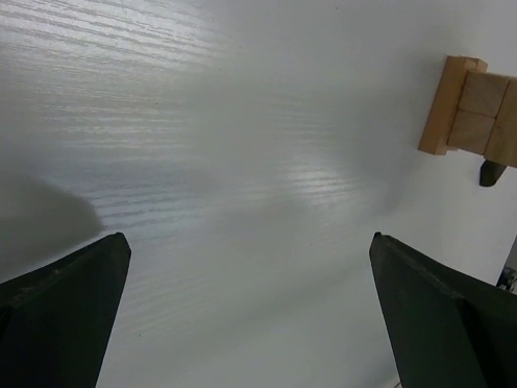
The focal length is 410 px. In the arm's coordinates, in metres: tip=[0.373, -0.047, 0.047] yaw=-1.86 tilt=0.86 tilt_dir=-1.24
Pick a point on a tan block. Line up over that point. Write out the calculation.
Tan block: pixel (471, 129)
Going straight down, the gripper lands at: (182, 206)
Gap right in the image ≈ 0.244 m
Gap up in the image ≈ -0.008 m, after correcting for the viewing angle (in raw pixels, the point is above the landing spot)
Image right, in the arm's axes = (cos(yaw), sin(yaw)) = (cos(-1.86), sin(-1.86)) = (-0.285, -0.958)
Image up, in the arm's axes = (-sin(yaw), cos(yaw)) = (0.958, -0.285)
Move = gap right · image right + gap up · image up = 0.244 · (-0.285, -0.958) + (-0.008) · (0.958, -0.285) = (-0.077, -0.231) m
Target = tip + move = (0.373, -0.047) + (-0.077, -0.231) = (0.296, -0.278) m
Distance to move = √((-0.077)² + (-0.231)²) = 0.243 m
Lined up before moving (within 0.02 m)? 0.243 ≥ 0.02, so no
